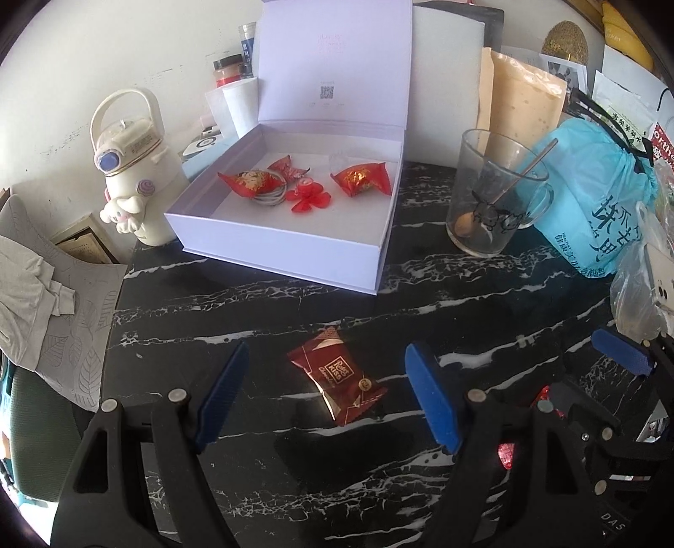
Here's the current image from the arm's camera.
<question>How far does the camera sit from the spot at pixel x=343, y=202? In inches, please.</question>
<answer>It's about 11.4 inches away.</answer>
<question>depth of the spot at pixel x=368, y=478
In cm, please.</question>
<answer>13.3 centimeters from the camera.</answer>
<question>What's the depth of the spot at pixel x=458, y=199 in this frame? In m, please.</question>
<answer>0.211 meters.</answer>
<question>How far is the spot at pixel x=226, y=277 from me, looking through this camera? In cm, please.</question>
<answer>Around 24.3 centimeters.</answer>
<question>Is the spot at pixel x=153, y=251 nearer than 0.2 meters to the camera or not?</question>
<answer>no</answer>
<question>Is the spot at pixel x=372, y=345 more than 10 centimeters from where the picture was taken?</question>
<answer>yes</answer>
